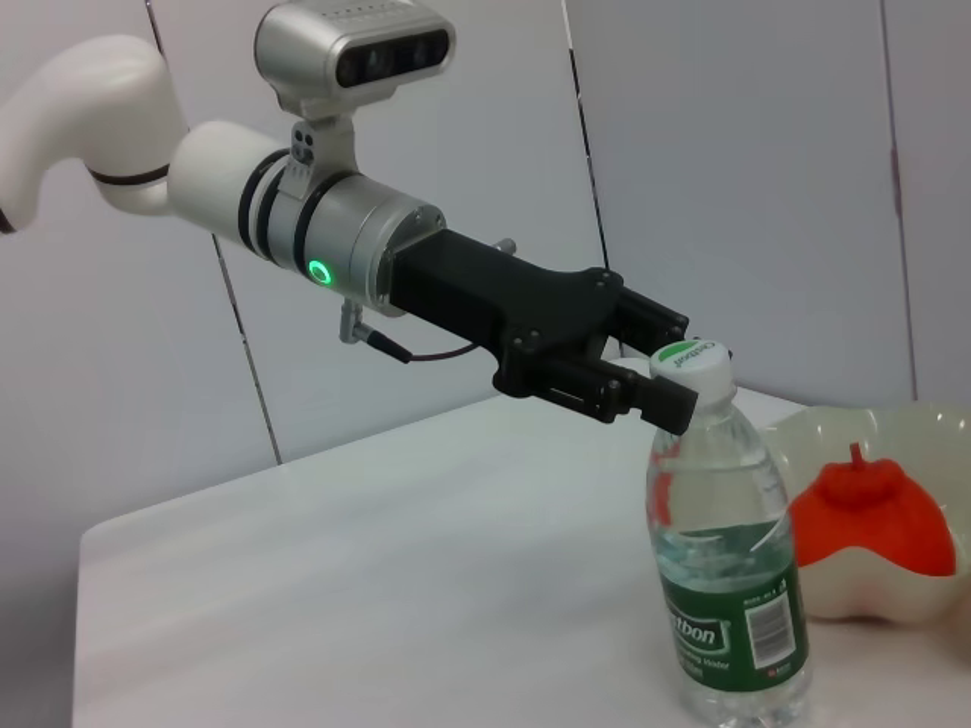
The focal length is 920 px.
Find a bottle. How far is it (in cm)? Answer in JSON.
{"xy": [719, 524], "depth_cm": 39.5}
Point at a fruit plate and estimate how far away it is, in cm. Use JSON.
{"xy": [854, 583], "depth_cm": 44.8}
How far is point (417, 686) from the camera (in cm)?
51.0
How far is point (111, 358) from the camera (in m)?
0.86
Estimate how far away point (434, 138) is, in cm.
92.7
